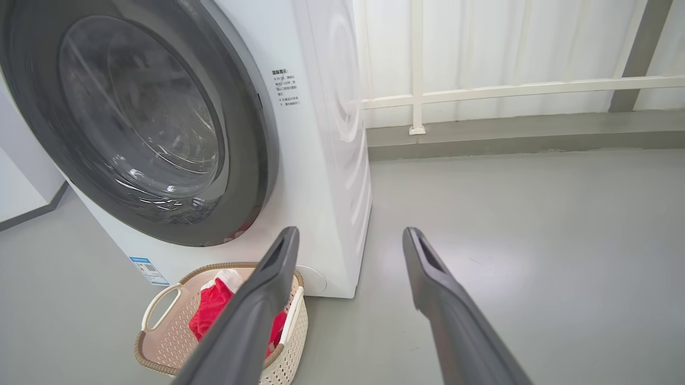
Checking: how far is the spot at column 144, row 48 from my camera right now in inches? A rough figure will do. Write numbers in words.

fifteen inches

How far does the camera sit from the white railing at pixel column 508, row 89 in inches? A rough figure will do. Write numbers in words.

forty-four inches

How far back from the lens is the spot at column 58, row 200 in inches? A rough figure will do. Write numbers in words.

sixty inches

So how far away from us is the spot at column 509, row 282 in this picture in inches? A rough figure will do. Write numbers in words.

twenty-four inches

